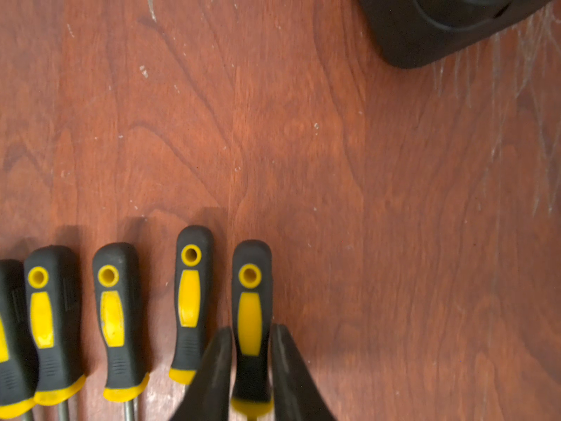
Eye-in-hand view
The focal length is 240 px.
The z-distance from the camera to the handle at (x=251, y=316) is nine centimetres.
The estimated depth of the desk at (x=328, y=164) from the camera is twelve centimetres.
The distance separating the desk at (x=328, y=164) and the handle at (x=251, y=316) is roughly seven centimetres.
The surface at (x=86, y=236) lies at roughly ten centimetres from the camera.
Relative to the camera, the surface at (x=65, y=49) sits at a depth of eleven centimetres.
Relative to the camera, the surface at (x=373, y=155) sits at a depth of twelve centimetres.
